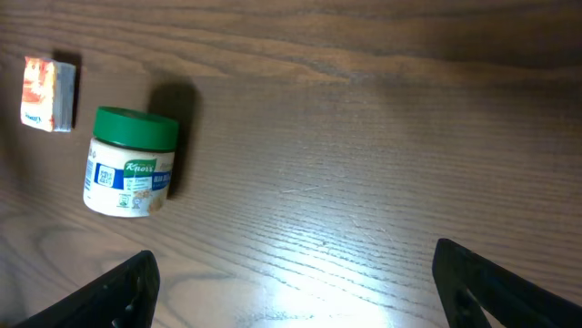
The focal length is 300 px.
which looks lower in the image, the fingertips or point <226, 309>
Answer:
point <226, 309>
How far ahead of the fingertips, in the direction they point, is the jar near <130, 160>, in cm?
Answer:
13.7 centimeters
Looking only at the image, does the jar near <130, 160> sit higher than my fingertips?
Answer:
yes
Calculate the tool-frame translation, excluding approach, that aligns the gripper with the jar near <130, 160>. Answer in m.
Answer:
left 0.125 meters, down 0.023 meters
